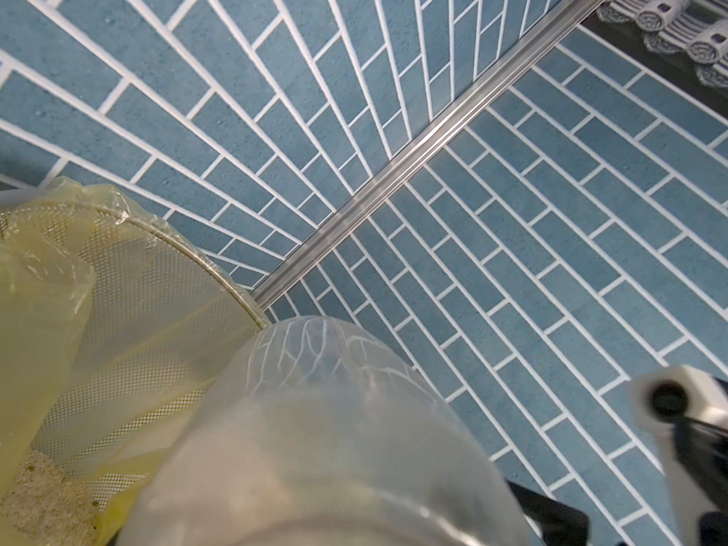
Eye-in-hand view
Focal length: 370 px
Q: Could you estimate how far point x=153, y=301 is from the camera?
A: ~27.2 cm
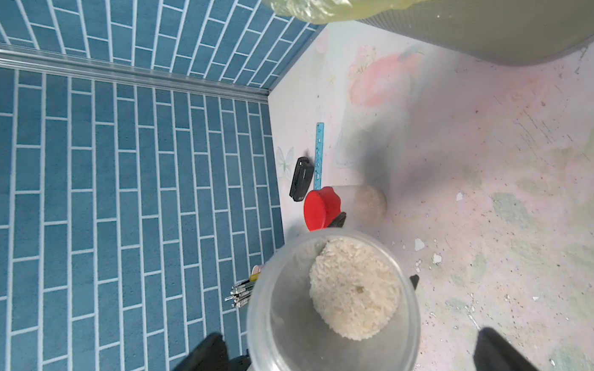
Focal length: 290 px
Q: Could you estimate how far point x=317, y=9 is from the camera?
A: ~14.9 cm
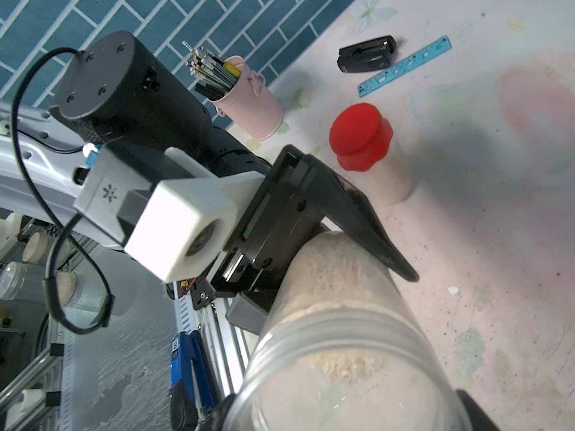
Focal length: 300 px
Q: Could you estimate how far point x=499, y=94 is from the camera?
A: ~37.8 cm
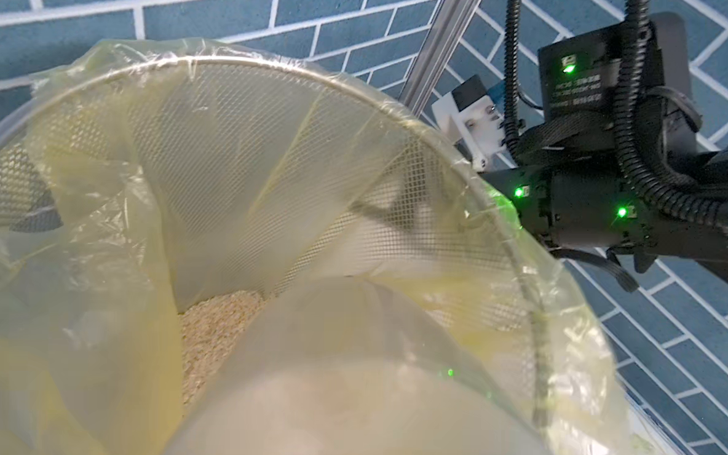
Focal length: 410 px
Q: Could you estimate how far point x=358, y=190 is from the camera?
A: ~28.8 cm
